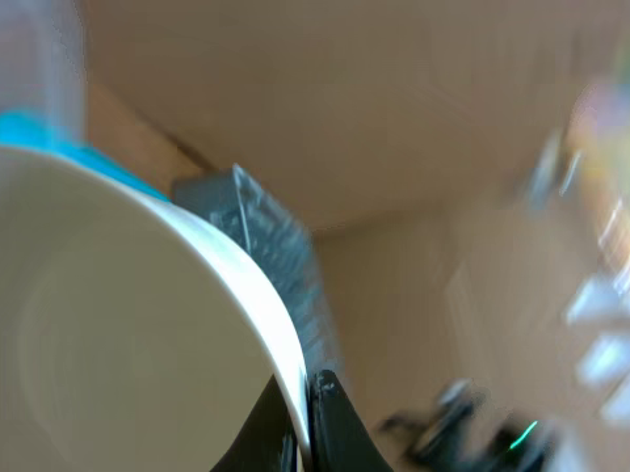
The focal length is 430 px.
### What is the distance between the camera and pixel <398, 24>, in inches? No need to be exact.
Its depth is about 21 in.

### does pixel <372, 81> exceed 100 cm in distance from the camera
no

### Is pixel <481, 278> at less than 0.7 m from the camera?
no

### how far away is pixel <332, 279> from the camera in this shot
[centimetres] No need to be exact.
About 125 cm.

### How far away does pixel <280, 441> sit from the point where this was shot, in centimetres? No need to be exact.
Close to 6 cm.

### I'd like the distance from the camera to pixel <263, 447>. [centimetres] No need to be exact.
About 6 cm from the camera.

